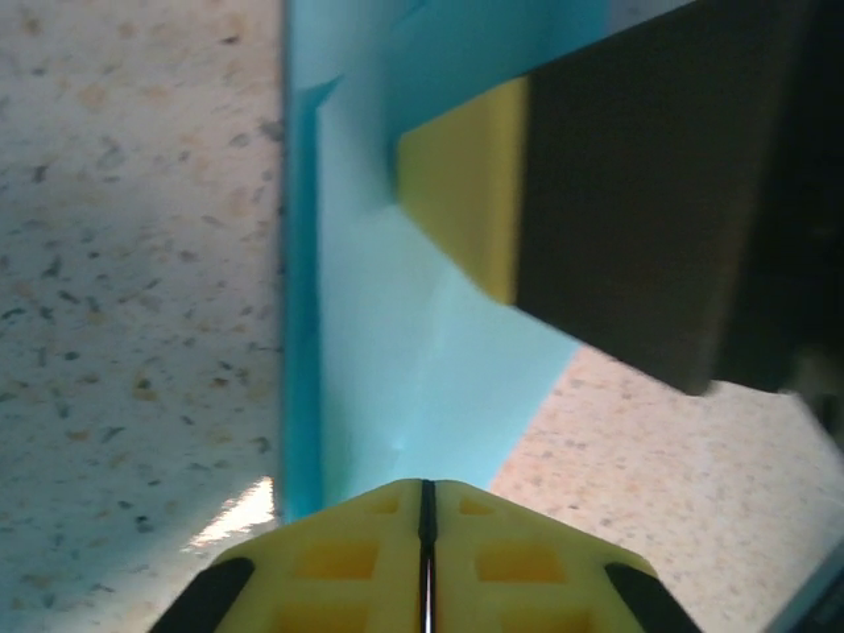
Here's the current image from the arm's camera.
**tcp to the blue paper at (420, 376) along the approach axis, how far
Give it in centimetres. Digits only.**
3.5

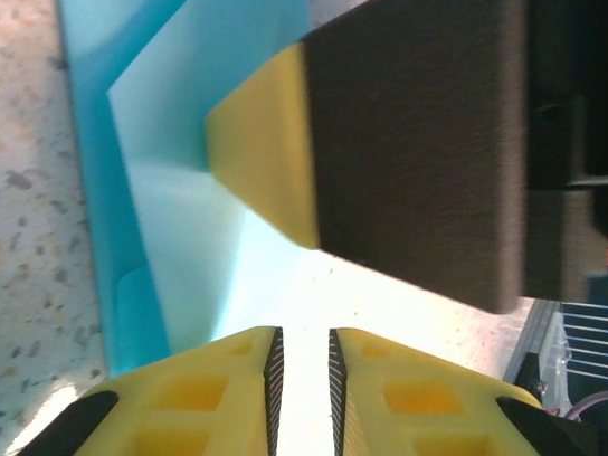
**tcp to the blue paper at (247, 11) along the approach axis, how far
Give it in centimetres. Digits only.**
8.0

